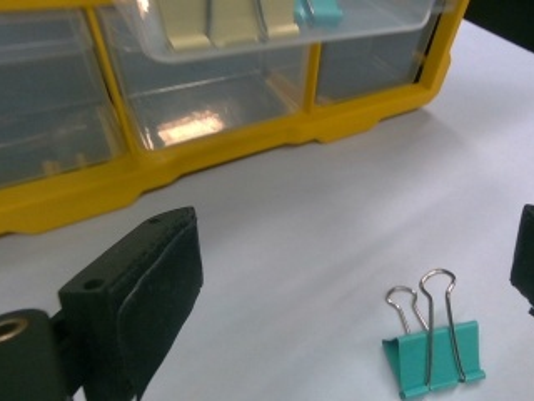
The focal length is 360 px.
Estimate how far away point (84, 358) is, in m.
0.061
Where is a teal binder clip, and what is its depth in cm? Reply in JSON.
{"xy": [431, 355], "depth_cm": 16.1}
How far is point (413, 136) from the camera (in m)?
0.308
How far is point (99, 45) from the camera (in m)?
0.159
